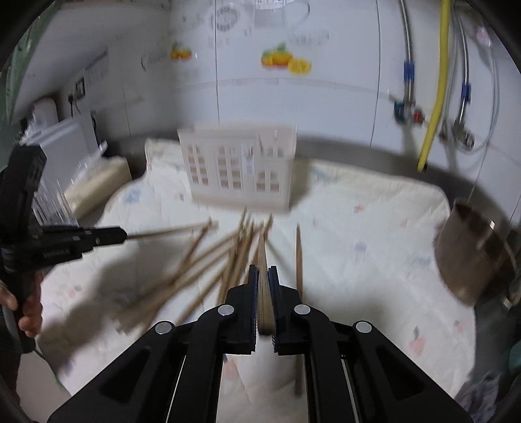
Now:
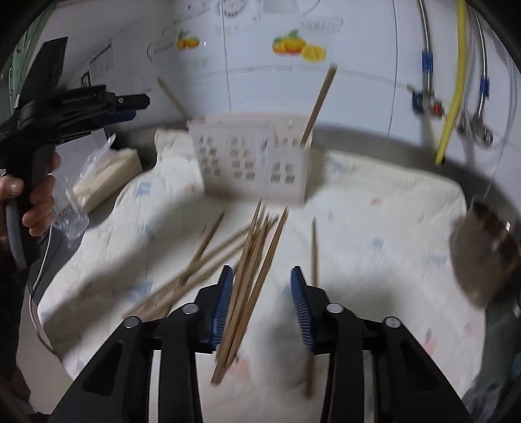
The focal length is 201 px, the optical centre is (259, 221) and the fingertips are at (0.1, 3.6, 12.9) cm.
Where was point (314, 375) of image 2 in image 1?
[301, 374]
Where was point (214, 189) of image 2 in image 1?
[201, 197]
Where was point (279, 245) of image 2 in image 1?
[265, 250]
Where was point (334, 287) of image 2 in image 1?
[318, 289]
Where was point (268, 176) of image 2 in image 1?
[254, 185]
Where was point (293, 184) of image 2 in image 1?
[278, 192]
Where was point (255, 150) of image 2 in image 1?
[241, 159]
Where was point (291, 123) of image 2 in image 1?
[277, 133]
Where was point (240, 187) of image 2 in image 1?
[226, 195]
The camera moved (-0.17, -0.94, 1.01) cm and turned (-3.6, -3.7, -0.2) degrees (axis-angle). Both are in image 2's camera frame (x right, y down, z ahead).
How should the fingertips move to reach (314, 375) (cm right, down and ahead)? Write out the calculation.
Match in image 1: (301, 374)
Lens distortion: too large to triangulate
Depth by eye ≈ 14.3 cm
Right of the camera ≈ 5.1 cm
Down from the camera ≈ 14.6 cm
Offset = (right, down, depth) - fingertips = (5.1, 14.6, 14.3) - (0.1, 3.6, 12.9) = (5.0, 11.0, 1.4) cm
Between the fingers? no
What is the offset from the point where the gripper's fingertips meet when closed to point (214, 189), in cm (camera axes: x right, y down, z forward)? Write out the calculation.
Match in image 1: (201, 197)
Lens distortion: small
With the camera's turn undone = (201, 197) rotated by (3.6, 3.7, 0.2) degrees = (214, 184)
Parallax in y = 184 - 189 = -5 px, too small to triangulate
Depth by eye ≈ 35.8 cm
Right of the camera ≈ -8.4 cm
Down from the camera ≈ -5.9 cm
Offset = (right, down, depth) - fingertips = (-8.4, -5.9, 35.8) - (0.1, 3.6, 12.9) = (-8.5, -9.5, 22.9) cm
Between the fingers? no
